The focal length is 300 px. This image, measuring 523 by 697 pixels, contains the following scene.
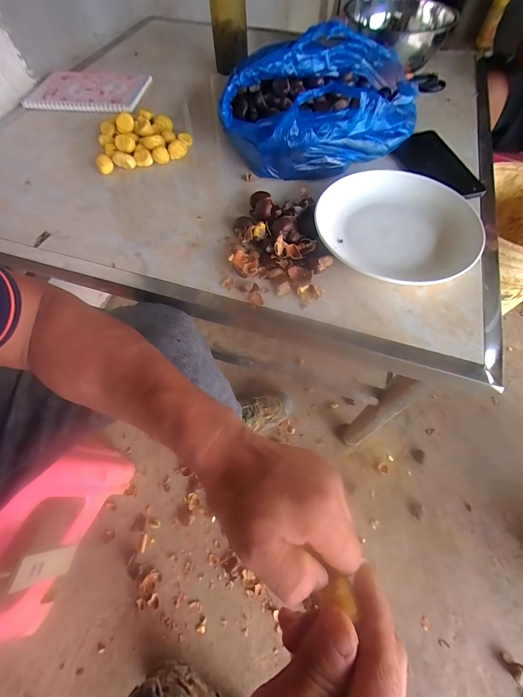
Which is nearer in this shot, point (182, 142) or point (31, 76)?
point (182, 142)

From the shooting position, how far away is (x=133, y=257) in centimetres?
38.2

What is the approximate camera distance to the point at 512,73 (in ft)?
2.337

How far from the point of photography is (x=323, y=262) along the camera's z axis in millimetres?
344

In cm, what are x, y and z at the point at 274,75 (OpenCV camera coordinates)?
(2.1, -44.6, 48.2)

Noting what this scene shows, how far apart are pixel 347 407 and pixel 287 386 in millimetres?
172

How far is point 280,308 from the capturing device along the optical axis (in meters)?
0.342

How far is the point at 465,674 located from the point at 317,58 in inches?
44.77

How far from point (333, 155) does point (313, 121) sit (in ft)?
0.177

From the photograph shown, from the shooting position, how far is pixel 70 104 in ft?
1.893

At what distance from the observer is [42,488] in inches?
19.16

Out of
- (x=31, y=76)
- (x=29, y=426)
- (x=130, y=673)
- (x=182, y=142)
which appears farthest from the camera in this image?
(x=31, y=76)

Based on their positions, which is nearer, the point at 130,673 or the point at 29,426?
the point at 29,426

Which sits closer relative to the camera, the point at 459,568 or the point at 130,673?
the point at 130,673

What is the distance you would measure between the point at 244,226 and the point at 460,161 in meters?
0.397

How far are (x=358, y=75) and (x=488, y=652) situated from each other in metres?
1.113

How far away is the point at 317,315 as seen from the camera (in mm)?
335

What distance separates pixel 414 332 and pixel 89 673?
853 mm

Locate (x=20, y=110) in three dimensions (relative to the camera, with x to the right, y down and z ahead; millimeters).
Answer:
(-492, -486, 602)

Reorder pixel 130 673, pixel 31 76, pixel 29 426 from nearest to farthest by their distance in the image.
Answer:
1. pixel 29 426
2. pixel 130 673
3. pixel 31 76

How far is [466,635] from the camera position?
0.585 metres

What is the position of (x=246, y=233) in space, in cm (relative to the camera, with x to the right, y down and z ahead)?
(-2.0, -14.7, 37.8)

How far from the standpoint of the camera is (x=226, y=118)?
46.2 centimetres
